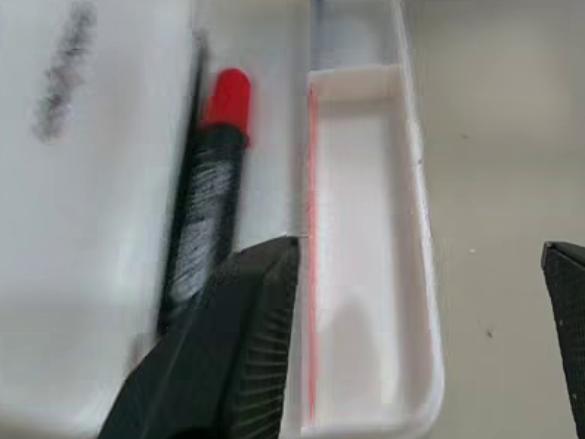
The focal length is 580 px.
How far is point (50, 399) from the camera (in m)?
0.13
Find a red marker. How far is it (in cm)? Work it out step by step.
Pixel: (206, 244)
Endpoints: (186, 195), (237, 205)
Size in pixels = √((237 − 186)² + (205 − 195)²) = 52 px
Actual size ≈ 1.7 cm
Distance from the camera = focal length × actual size ÷ size in pixels = 580 × 1.7 ÷ 52 = 19.0 cm
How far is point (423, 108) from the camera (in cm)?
22.5
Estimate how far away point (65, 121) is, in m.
0.15
